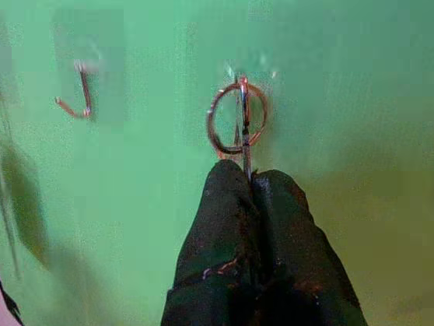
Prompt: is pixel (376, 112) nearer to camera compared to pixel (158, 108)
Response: yes

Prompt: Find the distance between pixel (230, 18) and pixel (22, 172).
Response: roughly 19.6 cm

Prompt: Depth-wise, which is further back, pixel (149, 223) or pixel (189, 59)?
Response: pixel (149, 223)

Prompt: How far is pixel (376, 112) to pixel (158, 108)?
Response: roughly 8.6 cm

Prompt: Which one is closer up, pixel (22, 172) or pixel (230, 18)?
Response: pixel (230, 18)

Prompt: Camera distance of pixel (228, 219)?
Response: roughly 6.8 cm

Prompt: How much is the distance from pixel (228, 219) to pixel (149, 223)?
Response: roughly 10.4 cm

